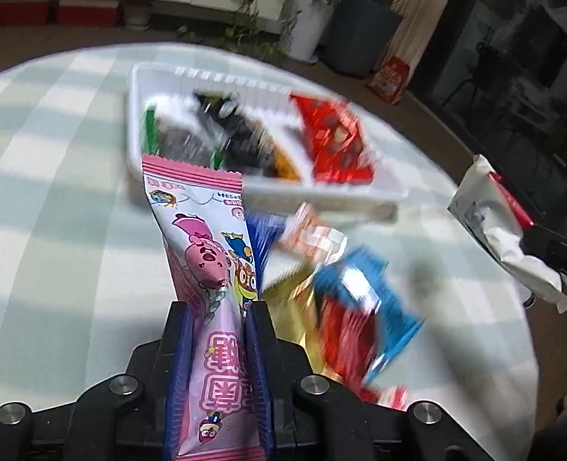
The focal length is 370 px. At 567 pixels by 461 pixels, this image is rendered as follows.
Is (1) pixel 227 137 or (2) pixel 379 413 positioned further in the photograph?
(1) pixel 227 137

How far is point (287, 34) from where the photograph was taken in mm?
1934

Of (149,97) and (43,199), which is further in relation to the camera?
(149,97)

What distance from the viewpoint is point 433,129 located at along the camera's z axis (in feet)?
7.130

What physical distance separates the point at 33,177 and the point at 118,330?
0.142 meters

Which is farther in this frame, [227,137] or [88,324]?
[227,137]

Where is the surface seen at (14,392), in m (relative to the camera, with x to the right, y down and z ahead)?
(-0.130, 0.085, 0.136)

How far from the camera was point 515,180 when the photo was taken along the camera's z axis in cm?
208.2

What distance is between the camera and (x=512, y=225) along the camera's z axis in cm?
20.6

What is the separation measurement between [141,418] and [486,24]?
2922mm

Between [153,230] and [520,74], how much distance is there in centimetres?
265.7

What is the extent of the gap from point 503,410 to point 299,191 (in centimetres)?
26.4

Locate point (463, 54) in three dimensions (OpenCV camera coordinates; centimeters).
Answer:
(137.9, -124.6, 228.0)

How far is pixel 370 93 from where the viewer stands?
2138 mm

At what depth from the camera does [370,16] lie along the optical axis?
1.858 meters

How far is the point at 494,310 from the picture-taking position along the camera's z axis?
13.41 inches

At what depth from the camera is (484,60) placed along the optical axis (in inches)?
86.01
